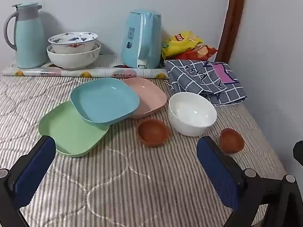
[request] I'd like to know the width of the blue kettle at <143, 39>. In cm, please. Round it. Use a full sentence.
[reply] For the blue kettle at <143, 39>, the width is 13 cm.
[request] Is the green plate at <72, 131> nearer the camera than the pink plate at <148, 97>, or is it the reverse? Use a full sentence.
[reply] In the depth comparison of the green plate at <72, 131> and the pink plate at <148, 97>, the closer one is the green plate.
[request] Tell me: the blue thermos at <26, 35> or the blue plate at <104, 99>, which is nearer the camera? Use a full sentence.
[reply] Between the blue thermos at <26, 35> and the blue plate at <104, 99>, the one that comes first in depth is the blue plate.
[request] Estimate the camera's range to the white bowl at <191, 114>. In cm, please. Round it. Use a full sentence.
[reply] Looking through the camera, the white bowl at <191, 114> is about 41 cm away.
